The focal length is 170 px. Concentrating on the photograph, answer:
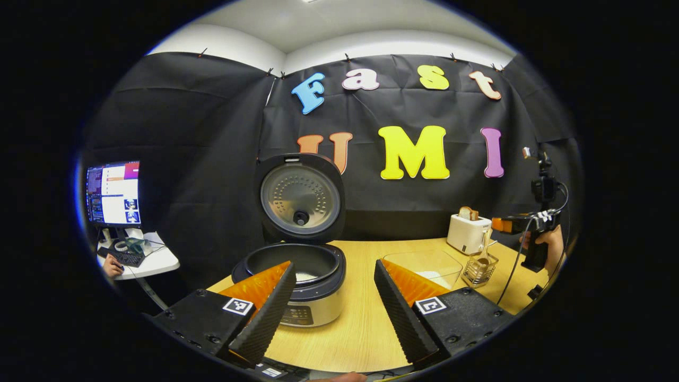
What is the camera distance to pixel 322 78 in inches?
33.75

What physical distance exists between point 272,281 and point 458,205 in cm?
83.9

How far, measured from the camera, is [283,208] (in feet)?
1.272

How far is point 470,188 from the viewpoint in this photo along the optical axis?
2.069 feet

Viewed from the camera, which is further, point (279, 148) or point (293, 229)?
point (279, 148)

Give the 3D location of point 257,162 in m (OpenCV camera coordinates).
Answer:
(-0.507, -0.215, 0.944)

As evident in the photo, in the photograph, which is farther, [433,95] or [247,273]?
[433,95]

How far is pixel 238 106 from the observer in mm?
789

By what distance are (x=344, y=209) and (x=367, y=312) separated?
0.284 m

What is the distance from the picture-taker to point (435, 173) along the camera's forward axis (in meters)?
0.691

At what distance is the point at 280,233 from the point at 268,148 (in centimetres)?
73.2

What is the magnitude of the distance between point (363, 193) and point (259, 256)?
1.974ft

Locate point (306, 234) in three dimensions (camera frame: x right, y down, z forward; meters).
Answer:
(-0.078, 0.114, 0.391)

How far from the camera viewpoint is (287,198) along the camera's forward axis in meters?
0.382

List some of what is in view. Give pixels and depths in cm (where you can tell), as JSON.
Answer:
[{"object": "monitor", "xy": [113, 193]}, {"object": "rice cooker", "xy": [300, 287], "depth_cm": 21.3}, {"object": "holder", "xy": [479, 271]}]

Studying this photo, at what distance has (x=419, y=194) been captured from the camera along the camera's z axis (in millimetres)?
731

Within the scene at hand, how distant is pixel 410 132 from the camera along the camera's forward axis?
2.353ft

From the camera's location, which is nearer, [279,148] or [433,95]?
[433,95]
